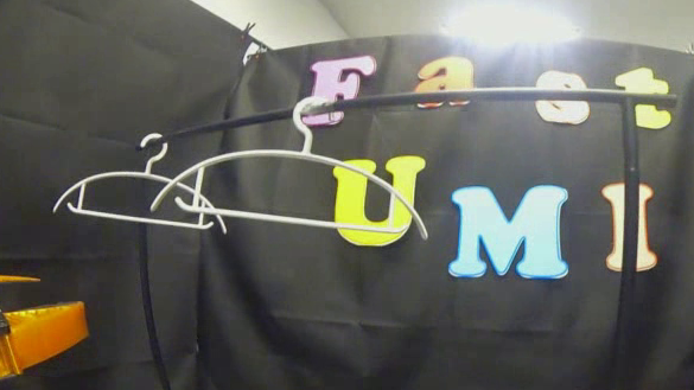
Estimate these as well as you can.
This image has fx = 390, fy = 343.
the spot at pixel (390, 153) or the spot at pixel (468, 208) farther away: the spot at pixel (390, 153)
camera depth of the spot at pixel (560, 116): 97.9cm
the spot at pixel (459, 77) distance from lens: 117.2cm
more remote of the spot at pixel (635, 307) and the spot at pixel (452, 95): the spot at pixel (635, 307)
depth to the spot at pixel (182, 257): 113.7cm
